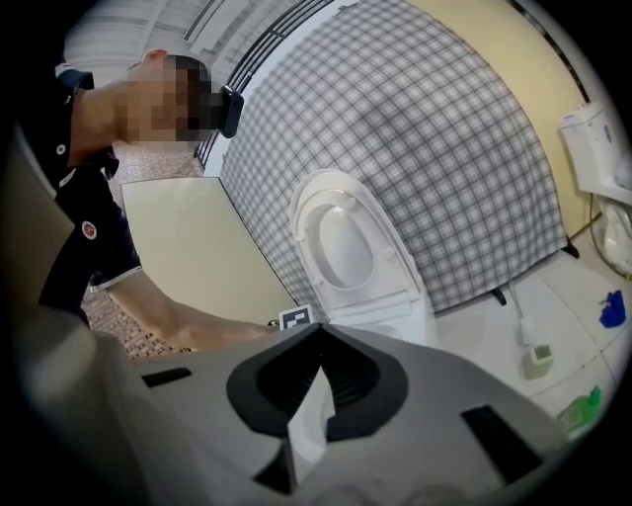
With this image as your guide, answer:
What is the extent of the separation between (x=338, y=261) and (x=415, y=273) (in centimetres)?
27.7

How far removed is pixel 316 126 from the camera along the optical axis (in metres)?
0.592

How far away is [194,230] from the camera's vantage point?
2.932 ft

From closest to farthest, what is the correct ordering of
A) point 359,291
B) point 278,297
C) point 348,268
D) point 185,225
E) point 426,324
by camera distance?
1. point 426,324
2. point 359,291
3. point 348,268
4. point 185,225
5. point 278,297

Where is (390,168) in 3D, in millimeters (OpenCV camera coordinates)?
(308, -337, 533)

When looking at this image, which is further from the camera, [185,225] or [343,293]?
[185,225]

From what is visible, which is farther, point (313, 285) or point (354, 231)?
point (313, 285)

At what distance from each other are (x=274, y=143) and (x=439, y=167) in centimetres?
83.8

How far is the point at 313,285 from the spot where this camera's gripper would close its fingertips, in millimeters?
488

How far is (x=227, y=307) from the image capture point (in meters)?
0.880

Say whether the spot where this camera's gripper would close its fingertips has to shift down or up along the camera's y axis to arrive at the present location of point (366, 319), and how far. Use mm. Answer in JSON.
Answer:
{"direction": "down", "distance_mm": 180}

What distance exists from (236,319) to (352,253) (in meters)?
0.883

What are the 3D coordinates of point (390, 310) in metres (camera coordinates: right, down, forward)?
(0.234, 0.190, 0.421)

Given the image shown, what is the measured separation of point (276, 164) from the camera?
2.609 ft

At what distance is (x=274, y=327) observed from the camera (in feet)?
0.942

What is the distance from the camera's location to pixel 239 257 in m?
1.098

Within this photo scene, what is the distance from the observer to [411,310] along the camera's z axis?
37.5cm

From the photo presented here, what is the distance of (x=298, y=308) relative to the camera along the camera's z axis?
25.9 cm

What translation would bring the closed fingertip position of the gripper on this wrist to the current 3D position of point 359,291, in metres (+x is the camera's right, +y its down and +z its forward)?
(0.158, 0.087, 0.384)

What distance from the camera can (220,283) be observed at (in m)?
0.912

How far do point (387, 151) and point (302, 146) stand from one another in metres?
0.410

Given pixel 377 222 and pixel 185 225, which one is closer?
pixel 377 222

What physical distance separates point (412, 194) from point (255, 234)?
3.803 feet

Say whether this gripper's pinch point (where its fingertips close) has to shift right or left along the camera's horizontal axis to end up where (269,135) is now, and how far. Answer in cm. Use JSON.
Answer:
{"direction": "left", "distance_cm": 26.8}

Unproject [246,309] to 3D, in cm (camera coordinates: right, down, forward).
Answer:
(-49.6, 42.5, 96.8)

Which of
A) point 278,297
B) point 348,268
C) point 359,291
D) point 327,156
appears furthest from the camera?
point 278,297

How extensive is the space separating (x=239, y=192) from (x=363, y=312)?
4.056 ft
